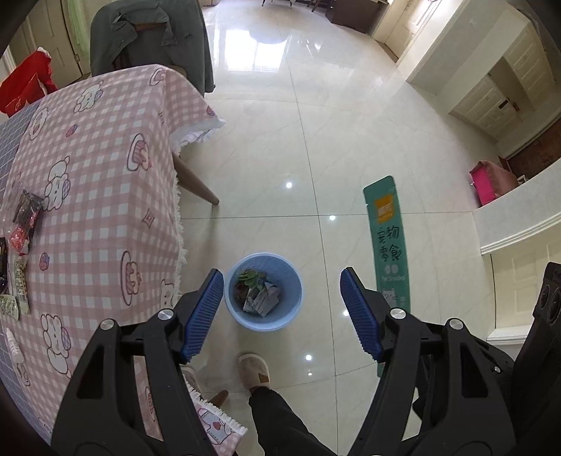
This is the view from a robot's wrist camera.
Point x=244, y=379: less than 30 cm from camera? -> no
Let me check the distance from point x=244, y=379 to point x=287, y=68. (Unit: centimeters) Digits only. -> 200.2
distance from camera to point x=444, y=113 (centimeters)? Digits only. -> 188.8
